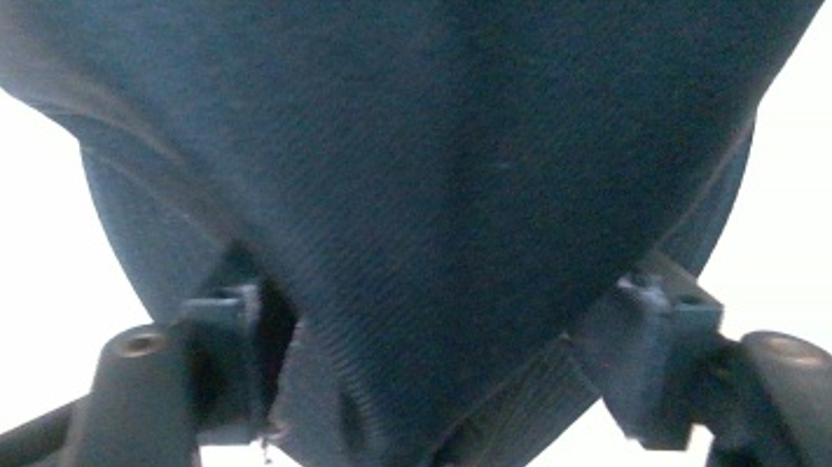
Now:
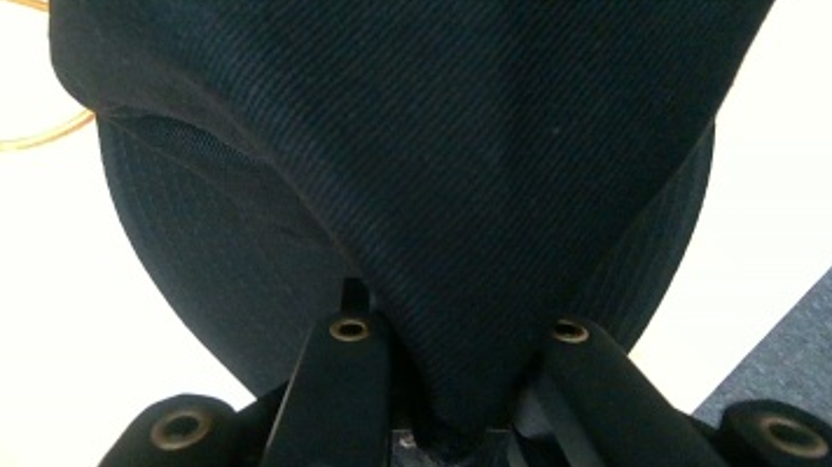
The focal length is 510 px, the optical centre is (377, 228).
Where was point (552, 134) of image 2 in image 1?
moved
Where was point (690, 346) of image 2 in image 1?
[824, 333]
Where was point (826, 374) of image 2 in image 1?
out of view
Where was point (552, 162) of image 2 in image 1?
moved
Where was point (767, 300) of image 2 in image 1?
out of view
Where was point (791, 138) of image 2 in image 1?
out of view
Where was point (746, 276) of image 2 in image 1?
out of view
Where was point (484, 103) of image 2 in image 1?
moved
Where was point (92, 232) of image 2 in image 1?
[6, 209]
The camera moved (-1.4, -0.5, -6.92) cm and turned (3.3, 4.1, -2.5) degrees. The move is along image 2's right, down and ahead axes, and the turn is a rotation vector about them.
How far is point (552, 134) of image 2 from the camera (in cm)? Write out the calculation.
Same point in image 1: it moved, so can't triangulate
Estimated depth ≈ 7.6 cm
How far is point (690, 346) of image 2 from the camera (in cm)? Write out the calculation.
Same point in image 1: (824, 333)
Lens distortion: small
With the camera's turn undone = (824, 333) rotated by (-3.3, -4.1, 2.5) degrees = (764, 375)
Parallax in x = 764 − 690 = 74 px
Pixels from centre = 764 − 377 = 387 px
Depth = (focal length × move right − pixels from centre × move ahead) / parallax = (510 × (-1.4) − 387 × (-6.92)) / 74 = (-714 − (-2678.04)) / 74 = 1964.04 / 74 = 26.5 cm
